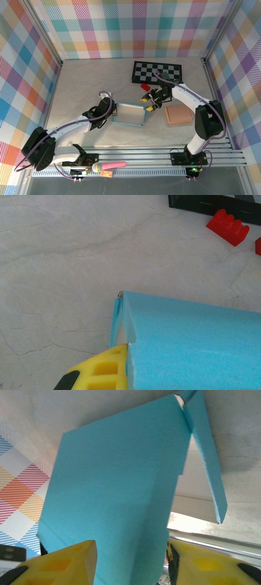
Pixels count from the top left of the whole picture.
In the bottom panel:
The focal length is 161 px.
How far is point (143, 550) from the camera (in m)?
0.100
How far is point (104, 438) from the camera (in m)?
0.149
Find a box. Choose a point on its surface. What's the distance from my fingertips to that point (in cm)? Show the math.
Where the fingertips would meet: at (131, 548), depth ≈ 9.3 cm
Box: at (114, 483), depth ≈ 12.6 cm
Ahead = object depth - fingertip depth = 12.6 - 9.3 = 3.3 cm
Right of the fingertips ≈ -1.2 cm
Down from the fingertips ≈ -3.9 cm
Straight-line distance = √(ahead² + right² + down²) = √(3.3² + (-1.2)² + (-3.9)²) = 5.2 cm
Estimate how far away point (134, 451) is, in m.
0.118
